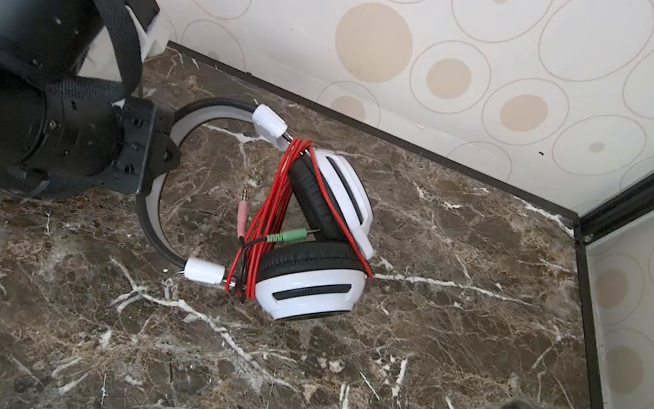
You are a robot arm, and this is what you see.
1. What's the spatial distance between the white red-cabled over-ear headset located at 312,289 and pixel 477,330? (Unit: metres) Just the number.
0.249
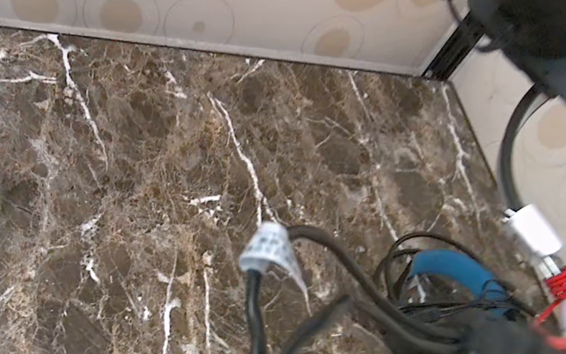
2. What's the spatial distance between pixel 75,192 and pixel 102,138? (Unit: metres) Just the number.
0.077
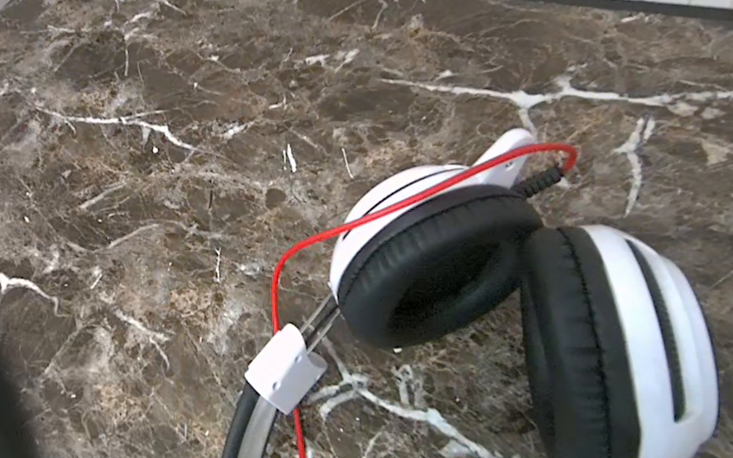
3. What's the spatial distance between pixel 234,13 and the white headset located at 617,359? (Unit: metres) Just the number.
0.435
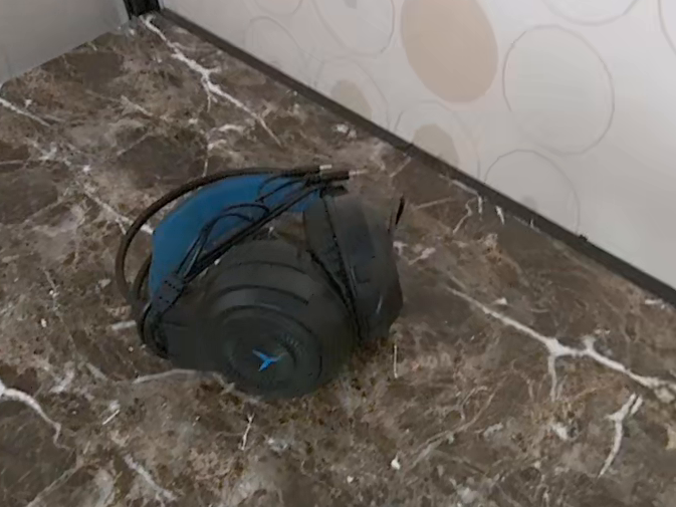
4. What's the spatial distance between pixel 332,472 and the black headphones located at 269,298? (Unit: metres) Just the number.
0.117
